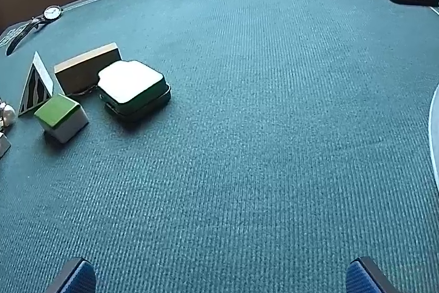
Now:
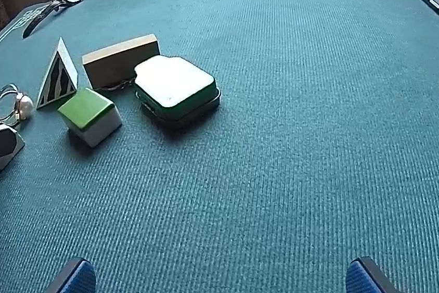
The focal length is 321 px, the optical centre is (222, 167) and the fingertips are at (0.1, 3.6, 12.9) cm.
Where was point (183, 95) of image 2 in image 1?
[135, 91]
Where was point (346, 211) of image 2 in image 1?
[276, 179]
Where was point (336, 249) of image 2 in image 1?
[266, 212]
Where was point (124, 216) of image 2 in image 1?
[87, 197]
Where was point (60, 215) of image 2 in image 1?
[36, 201]
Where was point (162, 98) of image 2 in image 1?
[118, 96]
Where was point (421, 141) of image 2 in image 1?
[356, 114]
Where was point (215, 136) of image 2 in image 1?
[165, 125]
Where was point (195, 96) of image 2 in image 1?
[147, 91]
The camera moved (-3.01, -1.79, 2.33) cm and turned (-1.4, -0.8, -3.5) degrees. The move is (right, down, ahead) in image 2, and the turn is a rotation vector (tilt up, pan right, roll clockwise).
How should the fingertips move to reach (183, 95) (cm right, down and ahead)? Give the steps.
Match in image 1: (135, 91)
Lens distortion: small
With the camera's turn undone = (135, 91) rotated by (1.4, 0.8, 3.5) degrees = (144, 78)
Shift in x = 144 − 183 = -39 px
Pixels from centre = 144 − 222 = -78 px
Depth = (focal length × move right − pixels from centre × move ahead) / shift = (321 × (-3.01) − (-78) × 2.33) / (-39) = (-966.21 − (-181.74)) / (-39) = -784.47 / (-39) = 20.1 cm
Right of the camera ≈ -2.5 cm
Down from the camera ≈ -4.7 cm
Offset = (right, down, depth) − fingertips = (-2.5, -4.7, 20.1) − (0.1, 3.6, 12.9) = (-2.6, -8.3, 7.2) cm
Between the fingers? no
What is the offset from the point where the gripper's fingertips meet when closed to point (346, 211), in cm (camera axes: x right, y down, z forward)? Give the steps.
Match in image 1: (276, 179)
Lens distortion: too large to triangulate
Estimated depth ≈ 15.2 cm
Right of the camera ≈ 6.2 cm
Down from the camera ≈ 2.2 cm
Offset = (right, down, depth) − fingertips = (6.2, 2.2, 15.2) − (0.1, 3.6, 12.9) = (6.1, -1.4, 2.3) cm
Between the fingers? no
